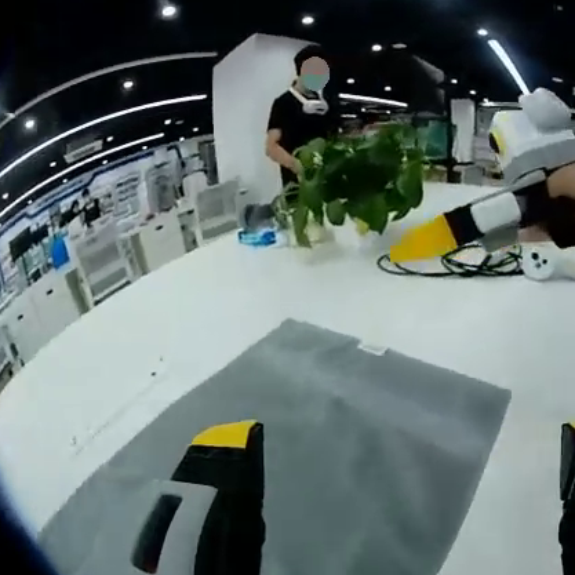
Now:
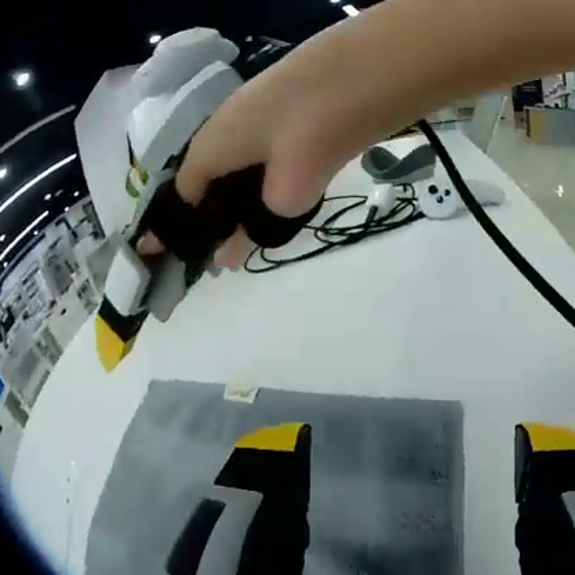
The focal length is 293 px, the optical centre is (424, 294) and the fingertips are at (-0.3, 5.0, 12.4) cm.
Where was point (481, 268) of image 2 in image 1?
[554, 323]
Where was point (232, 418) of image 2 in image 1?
[362, 362]
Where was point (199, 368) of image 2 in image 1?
[334, 323]
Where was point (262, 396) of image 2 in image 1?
[389, 354]
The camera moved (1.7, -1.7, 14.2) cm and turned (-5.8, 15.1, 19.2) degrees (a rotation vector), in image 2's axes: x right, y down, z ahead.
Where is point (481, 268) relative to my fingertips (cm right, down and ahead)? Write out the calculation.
Match in image 1: (554, 323)
Lens distortion: too large to triangulate
Depth by eye ≈ 30.6 cm
Right of the camera = (x − centre x) × depth / focal length = (481 − 424) × 30.6 / 293 = 6.0 cm
Down from the camera = (y − centre y) × depth / focal length = (268 − 294) × 30.6 / 293 = -2.7 cm
From the fingertips = (right, down, depth) − fingertips = (6.0, -2.7, 30.6) − (-0.3, 5.0, 12.4) = (6.3, -7.7, 18.2) cm
If I closed now, would that point be between the fingertips? no
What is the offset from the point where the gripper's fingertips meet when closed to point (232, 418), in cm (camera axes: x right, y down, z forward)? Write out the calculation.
Match in image 1: (362, 362)
Lens distortion: too large to triangulate
Depth by eye ≈ 18.2 cm
Right of the camera ≈ -15.4 cm
Down from the camera ≈ 9.9 cm
From the fingertips = (right, down, depth) − fingertips = (-15.4, 9.9, 18.2) − (-0.3, 5.0, 12.4) = (-15.1, 4.9, 5.8) cm
If I closed now, would that point be between the fingertips? no
